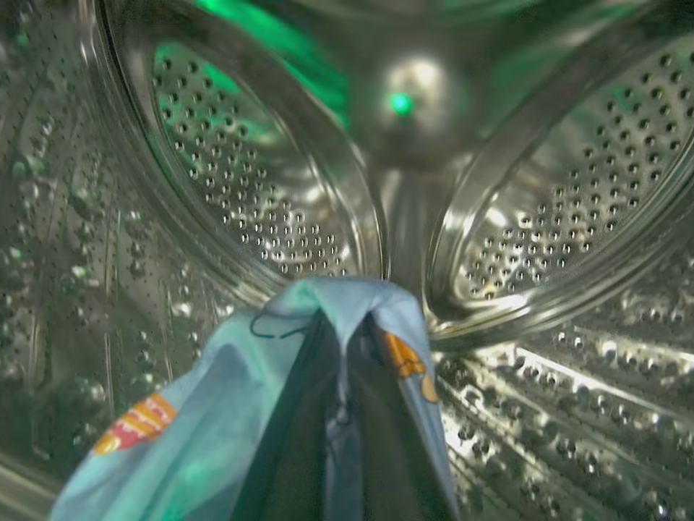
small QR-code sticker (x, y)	Not in frame.
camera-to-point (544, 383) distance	31.6 cm.
